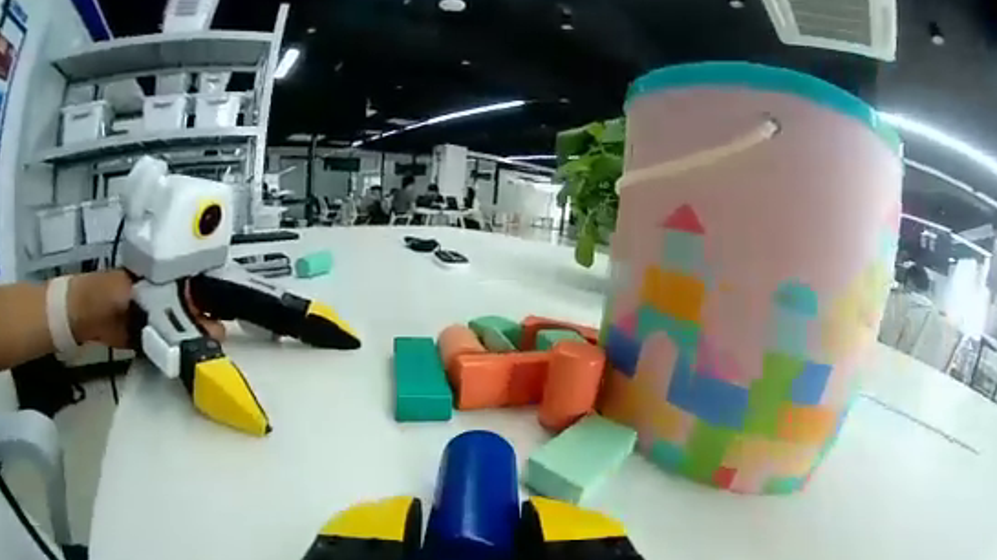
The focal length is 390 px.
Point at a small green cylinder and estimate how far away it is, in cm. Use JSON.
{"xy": [315, 264], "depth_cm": 51.7}
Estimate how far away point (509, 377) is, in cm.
21.2
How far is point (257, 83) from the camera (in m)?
1.853
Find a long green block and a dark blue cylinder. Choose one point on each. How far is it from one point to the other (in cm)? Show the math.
Long green block: pixel (421, 377), depth ≈ 21.5 cm
Dark blue cylinder: pixel (476, 504), depth ≈ 10.6 cm
Offset across the image ≈ 3.6 cm
Depth offset = 21.5 - 10.6 = 10.9 cm
Distance = sqrt(offset across the image^2 + depth offset^2) = sqrt(3.6^2 + 10.9^2) = 11.5 cm
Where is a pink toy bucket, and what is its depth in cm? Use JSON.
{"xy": [747, 275], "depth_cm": 12.5}
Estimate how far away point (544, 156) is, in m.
5.408
